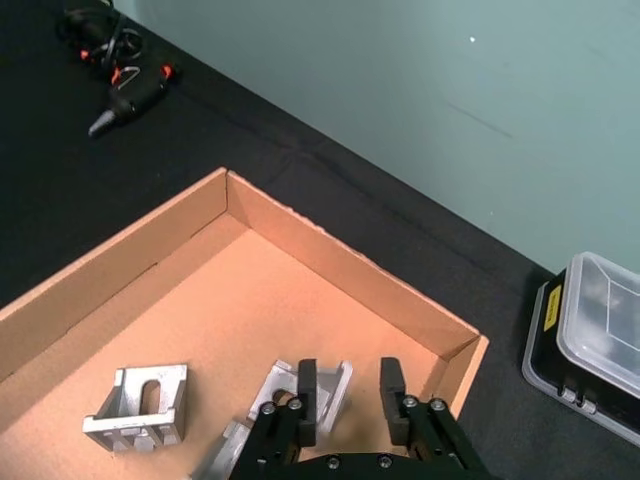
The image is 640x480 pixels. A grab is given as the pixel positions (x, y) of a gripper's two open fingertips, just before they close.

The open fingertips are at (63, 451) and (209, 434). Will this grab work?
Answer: Yes

